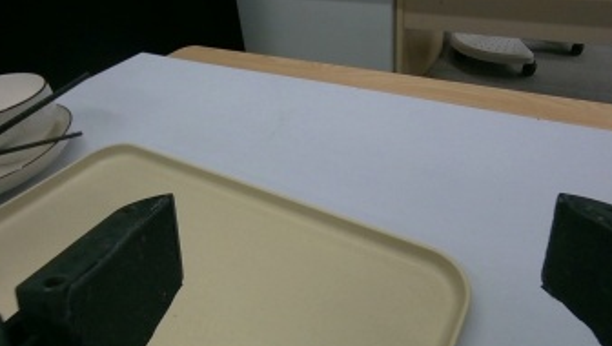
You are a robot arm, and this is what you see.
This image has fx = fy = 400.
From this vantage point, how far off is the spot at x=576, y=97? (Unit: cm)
The camera's distance to the spot at x=576, y=97 comes out to 148.1cm.

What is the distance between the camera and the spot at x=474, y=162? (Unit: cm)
In this image, the depth of the spot at x=474, y=162 is roughly 34.0cm.

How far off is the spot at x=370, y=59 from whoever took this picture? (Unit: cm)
The spot at x=370, y=59 sits 155.7cm from the camera.

